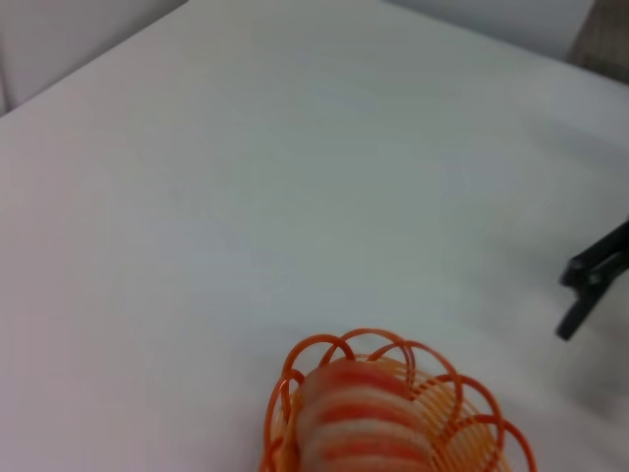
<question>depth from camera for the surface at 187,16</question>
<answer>Around 0.571 m.</answer>
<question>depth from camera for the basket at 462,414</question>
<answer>Around 0.311 m.</answer>
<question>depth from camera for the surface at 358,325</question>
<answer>Around 0.345 m.</answer>
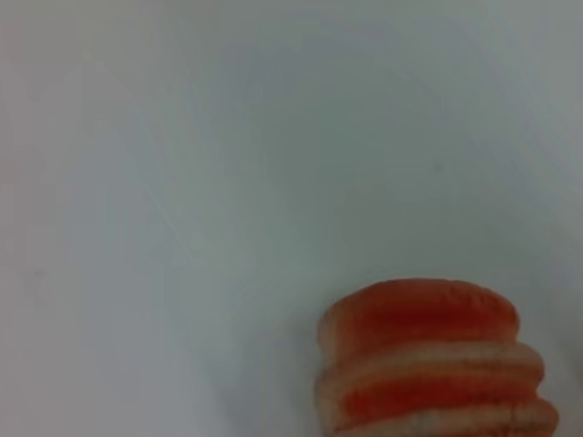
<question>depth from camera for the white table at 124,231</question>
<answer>Around 0.215 m.</answer>
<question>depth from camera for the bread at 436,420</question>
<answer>Around 0.174 m.</answer>
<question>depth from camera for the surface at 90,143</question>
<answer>Around 0.224 m.</answer>
